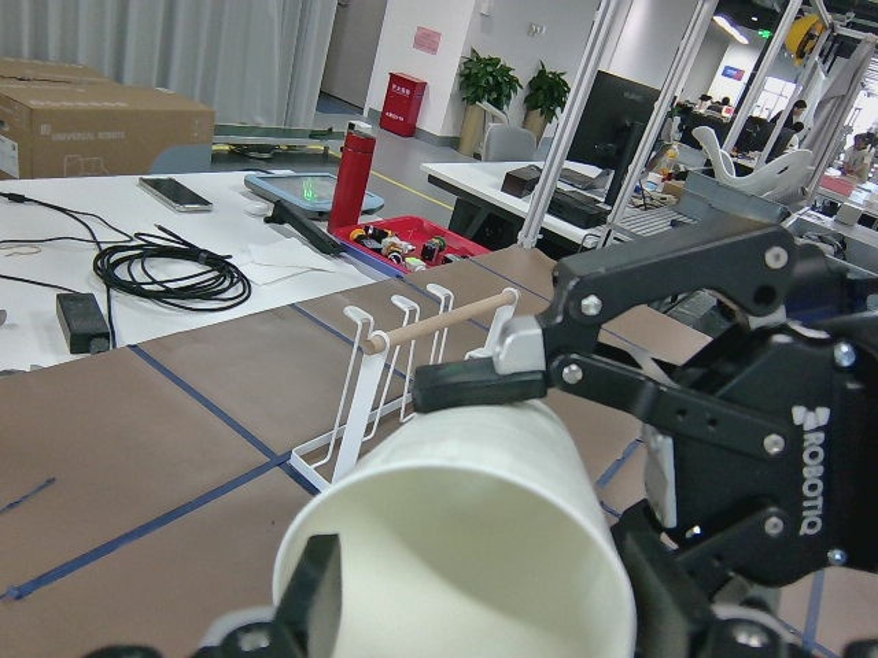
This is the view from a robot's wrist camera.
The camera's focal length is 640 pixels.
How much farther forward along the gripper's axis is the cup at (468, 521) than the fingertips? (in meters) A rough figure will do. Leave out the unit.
0.03

